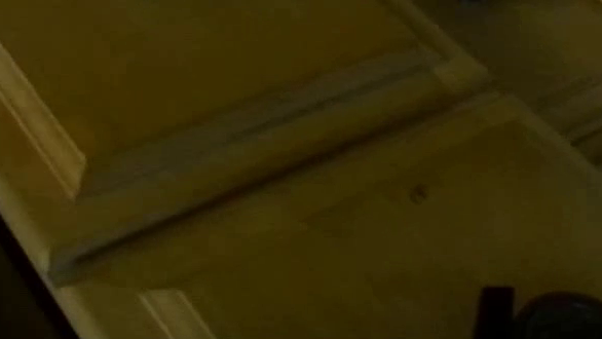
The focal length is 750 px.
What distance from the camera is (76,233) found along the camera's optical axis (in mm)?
188

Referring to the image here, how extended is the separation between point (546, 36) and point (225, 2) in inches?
6.58

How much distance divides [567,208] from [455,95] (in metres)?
0.052

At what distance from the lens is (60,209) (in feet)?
0.635

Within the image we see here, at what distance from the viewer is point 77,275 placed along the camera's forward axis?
0.622ft

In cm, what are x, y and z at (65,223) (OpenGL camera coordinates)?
(-5.4, -1.3, -19.0)

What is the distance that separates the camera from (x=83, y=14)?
0.763 ft

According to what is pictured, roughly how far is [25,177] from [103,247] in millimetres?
27

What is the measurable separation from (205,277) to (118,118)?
4.7 centimetres

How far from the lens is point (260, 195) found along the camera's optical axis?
8.06 inches

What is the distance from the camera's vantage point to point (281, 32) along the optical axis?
0.233 meters

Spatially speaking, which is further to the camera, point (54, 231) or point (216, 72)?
point (216, 72)

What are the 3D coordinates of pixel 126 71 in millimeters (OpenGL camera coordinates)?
(-45, 26, -216)

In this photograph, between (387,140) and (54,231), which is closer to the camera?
(54,231)

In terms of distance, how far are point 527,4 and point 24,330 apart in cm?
26.0

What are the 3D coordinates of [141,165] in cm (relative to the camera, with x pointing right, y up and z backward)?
(-3.8, 0.0, -19.9)

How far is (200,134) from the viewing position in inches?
8.06

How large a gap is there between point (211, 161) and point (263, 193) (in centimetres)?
1.5

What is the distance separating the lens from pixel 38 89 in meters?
0.210

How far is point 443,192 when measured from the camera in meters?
0.207
